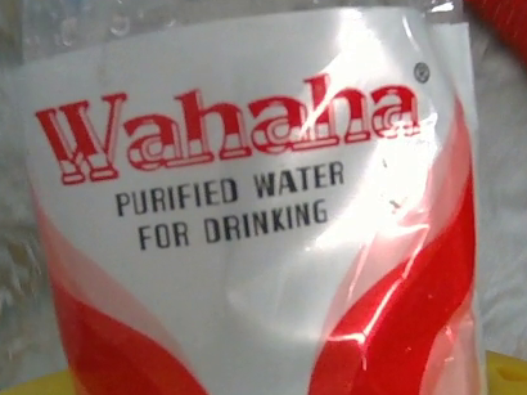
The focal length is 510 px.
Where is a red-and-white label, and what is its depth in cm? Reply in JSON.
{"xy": [256, 263], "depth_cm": 4.9}
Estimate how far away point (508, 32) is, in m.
0.34
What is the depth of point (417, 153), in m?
0.05
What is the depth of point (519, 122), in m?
0.34
